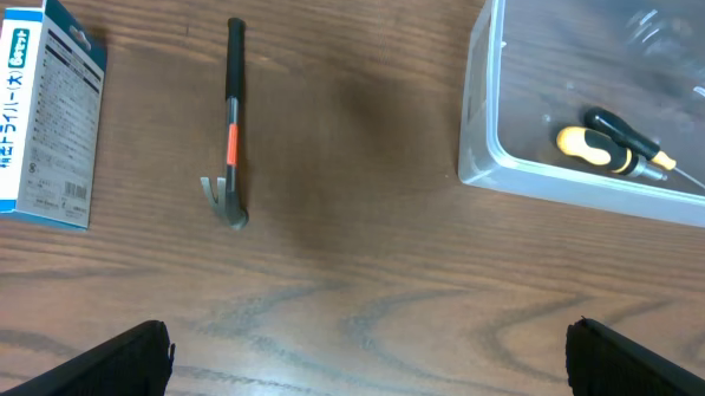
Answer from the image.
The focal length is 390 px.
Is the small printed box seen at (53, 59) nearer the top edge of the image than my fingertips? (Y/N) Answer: Y
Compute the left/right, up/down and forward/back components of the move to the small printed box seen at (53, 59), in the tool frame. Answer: 218 mm to the left / 47 mm up / 197 mm forward
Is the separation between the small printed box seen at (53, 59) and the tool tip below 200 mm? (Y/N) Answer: N
